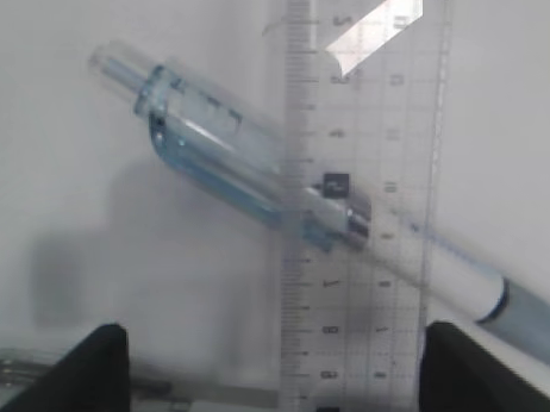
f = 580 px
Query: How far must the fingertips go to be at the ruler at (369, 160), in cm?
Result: 4.6
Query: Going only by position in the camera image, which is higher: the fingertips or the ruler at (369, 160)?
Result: the ruler at (369, 160)
